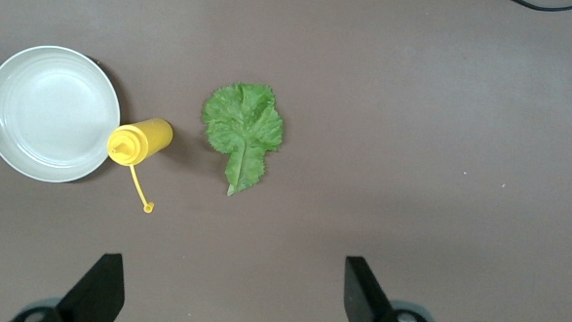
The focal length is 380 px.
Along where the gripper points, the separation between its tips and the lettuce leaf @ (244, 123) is 40.0 centimetres.
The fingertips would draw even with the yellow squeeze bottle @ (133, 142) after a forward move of 26.7 centimetres.
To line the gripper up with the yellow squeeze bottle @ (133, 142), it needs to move 13.2 centimetres left.
